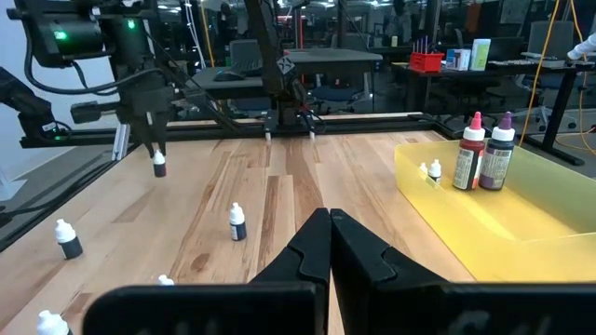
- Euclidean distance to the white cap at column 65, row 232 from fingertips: 345 mm
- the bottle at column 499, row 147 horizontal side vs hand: right
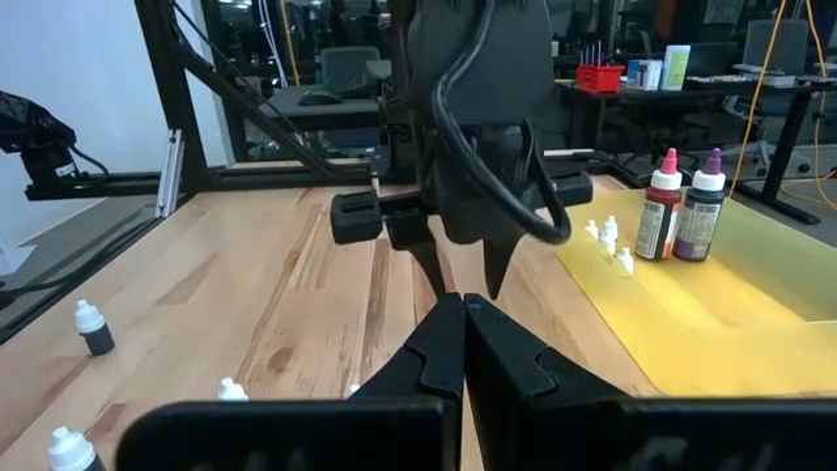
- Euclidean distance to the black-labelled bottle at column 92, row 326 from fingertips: 347 mm
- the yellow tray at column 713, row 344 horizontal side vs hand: right
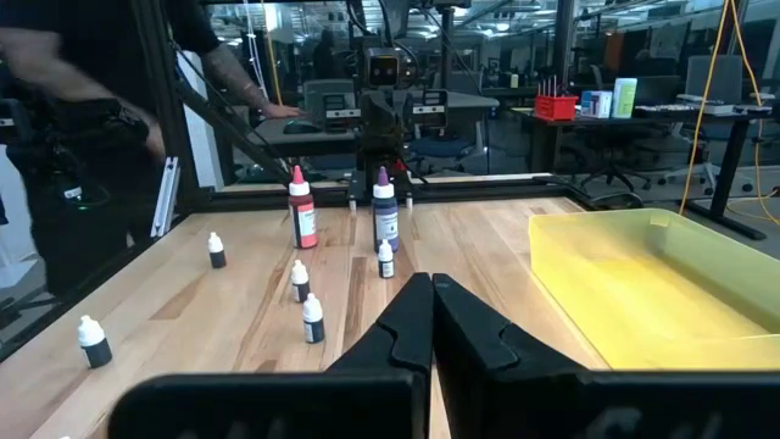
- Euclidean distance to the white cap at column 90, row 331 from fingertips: 353 mm
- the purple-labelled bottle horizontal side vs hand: left
